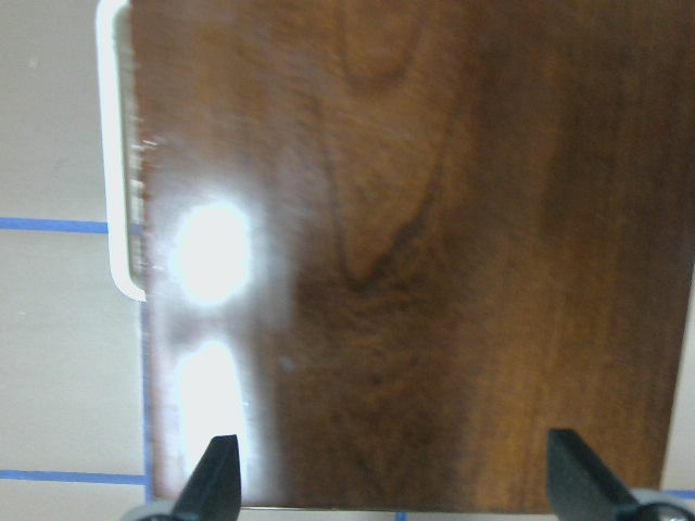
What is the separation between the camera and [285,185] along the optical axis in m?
0.21

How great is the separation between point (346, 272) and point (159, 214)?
8.1cm

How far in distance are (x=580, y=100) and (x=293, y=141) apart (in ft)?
0.38

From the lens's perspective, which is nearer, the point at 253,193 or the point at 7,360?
the point at 253,193

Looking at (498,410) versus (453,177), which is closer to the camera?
(453,177)

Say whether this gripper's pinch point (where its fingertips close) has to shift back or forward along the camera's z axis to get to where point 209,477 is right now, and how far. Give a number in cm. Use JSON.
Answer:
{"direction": "back", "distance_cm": 3.9}

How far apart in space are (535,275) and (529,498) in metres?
0.11

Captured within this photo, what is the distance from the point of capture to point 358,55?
7.75 inches

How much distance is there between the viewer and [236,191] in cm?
20.6

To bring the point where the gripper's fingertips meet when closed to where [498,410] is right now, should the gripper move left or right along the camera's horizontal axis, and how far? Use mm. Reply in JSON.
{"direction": "right", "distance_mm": 55}

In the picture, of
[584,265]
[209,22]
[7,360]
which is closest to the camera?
[209,22]

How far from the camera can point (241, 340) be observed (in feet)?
0.71

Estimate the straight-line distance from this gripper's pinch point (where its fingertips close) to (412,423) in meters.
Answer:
0.07

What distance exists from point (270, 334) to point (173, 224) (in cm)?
6.2

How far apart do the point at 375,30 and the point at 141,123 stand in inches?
3.89

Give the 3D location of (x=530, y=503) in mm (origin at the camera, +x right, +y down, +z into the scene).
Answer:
(85, 113, 237)

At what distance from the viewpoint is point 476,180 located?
20.7 centimetres

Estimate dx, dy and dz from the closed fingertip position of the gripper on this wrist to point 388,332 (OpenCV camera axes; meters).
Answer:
(0.004, -0.027, 0.058)

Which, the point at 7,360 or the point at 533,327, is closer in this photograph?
the point at 533,327

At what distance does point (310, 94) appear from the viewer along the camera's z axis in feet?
0.65

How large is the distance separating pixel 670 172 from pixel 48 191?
0.45 meters

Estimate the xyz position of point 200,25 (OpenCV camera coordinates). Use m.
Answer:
(-0.058, -0.091, 0.193)

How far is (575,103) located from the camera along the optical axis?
0.20m

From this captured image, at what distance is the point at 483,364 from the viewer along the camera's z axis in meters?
0.22

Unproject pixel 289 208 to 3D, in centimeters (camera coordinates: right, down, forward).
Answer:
(-2.5, -2.2, 20.8)

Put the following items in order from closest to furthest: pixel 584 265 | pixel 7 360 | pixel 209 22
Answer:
pixel 209 22
pixel 584 265
pixel 7 360

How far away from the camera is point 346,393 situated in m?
0.22
